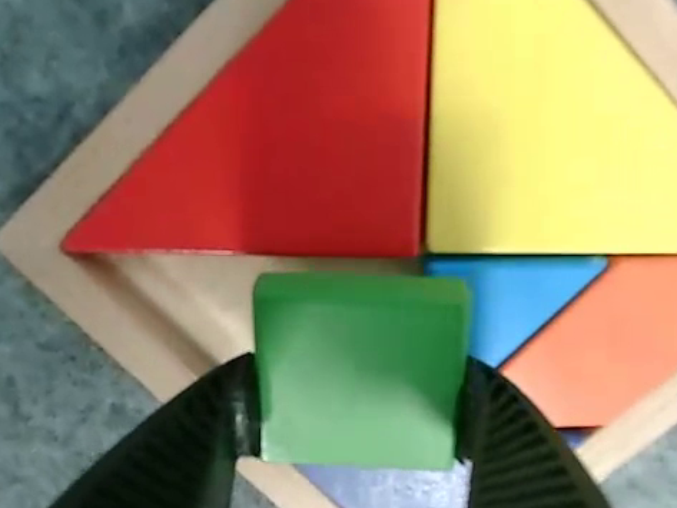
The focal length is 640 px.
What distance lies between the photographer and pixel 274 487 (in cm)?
13.7

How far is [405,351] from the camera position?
0.350 feet

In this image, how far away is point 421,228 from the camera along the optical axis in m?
0.123

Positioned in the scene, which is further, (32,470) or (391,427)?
(32,470)

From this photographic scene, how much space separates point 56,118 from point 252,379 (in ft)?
0.216

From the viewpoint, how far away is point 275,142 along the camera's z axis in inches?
4.67

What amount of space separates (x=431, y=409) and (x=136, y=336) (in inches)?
2.38

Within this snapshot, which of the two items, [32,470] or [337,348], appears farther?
[32,470]

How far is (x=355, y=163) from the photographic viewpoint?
0.119 m

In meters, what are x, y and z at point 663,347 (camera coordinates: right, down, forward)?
(0.063, 0.018, 0.128)

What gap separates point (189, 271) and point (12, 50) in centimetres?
5.5

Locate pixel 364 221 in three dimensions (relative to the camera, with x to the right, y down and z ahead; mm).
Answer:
(5, -6, 121)

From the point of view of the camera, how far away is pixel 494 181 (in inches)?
4.72

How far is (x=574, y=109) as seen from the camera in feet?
0.384

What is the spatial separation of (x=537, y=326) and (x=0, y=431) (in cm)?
11.8

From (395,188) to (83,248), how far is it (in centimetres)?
6.1

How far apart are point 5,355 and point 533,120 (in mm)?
119

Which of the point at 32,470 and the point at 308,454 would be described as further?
the point at 32,470

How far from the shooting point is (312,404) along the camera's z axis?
0.367ft

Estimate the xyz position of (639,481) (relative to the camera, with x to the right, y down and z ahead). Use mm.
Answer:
(67, 51, 145)

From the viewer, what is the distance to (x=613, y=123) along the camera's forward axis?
4.63 inches
